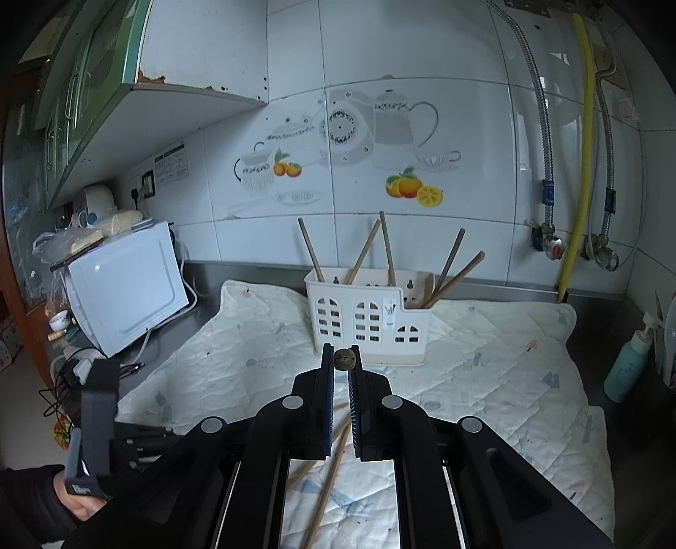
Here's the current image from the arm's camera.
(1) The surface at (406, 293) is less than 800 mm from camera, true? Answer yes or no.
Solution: Yes.
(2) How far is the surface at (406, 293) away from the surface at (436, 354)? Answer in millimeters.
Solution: My estimate is 124 mm.
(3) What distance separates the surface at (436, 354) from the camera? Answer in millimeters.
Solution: 418 mm.
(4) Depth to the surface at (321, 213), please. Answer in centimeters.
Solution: 48 cm, roughly.
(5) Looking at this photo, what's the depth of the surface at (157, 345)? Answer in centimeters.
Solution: Maybe 51 cm.
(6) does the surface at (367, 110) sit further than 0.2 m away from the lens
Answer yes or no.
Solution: Yes.
